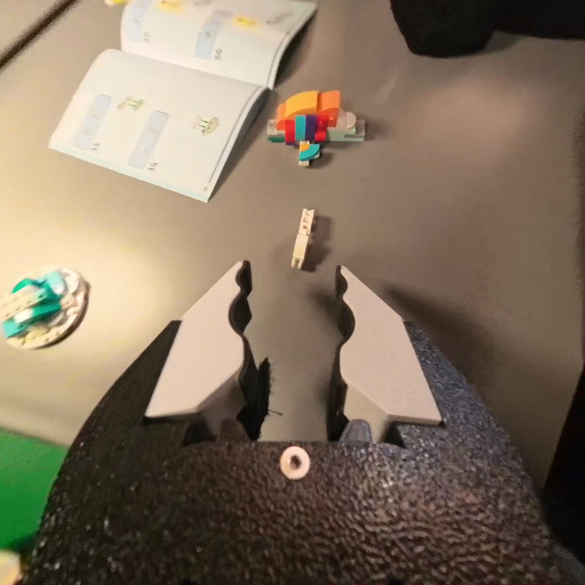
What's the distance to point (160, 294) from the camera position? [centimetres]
18.3cm
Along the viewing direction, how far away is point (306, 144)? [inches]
7.8in
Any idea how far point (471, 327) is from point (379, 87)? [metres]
0.218m
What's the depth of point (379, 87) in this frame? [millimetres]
219mm
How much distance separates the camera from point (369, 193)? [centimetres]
19.2cm
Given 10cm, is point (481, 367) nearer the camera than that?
no
